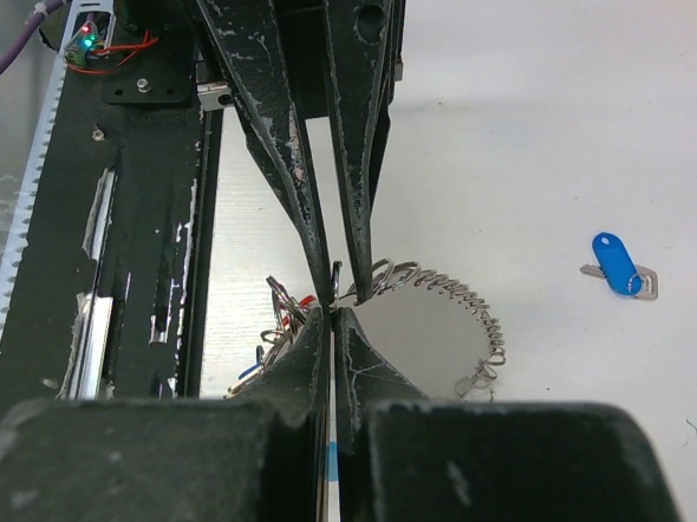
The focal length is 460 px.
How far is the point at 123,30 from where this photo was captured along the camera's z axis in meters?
0.38

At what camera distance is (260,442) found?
0.03 metres

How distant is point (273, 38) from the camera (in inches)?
4.65

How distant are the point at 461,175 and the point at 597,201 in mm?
103

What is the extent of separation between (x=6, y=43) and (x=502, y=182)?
0.42 metres

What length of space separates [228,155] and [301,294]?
0.412ft

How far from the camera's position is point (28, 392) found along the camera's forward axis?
10.81 inches

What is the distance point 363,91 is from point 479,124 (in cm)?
27.1

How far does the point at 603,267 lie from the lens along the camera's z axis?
32.3 cm

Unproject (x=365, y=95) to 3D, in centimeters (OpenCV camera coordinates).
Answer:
(0.5, -4.5, 12.5)

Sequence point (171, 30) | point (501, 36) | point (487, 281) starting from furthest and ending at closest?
point (501, 36), point (171, 30), point (487, 281)

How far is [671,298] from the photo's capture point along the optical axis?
320mm

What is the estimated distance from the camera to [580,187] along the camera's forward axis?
0.35 m

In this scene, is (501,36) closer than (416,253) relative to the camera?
No

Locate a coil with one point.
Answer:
[441, 284]

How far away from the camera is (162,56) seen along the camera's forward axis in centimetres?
37.0

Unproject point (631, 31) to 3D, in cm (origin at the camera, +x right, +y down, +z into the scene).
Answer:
(25.4, -20.6, 41.6)

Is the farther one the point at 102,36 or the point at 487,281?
the point at 102,36
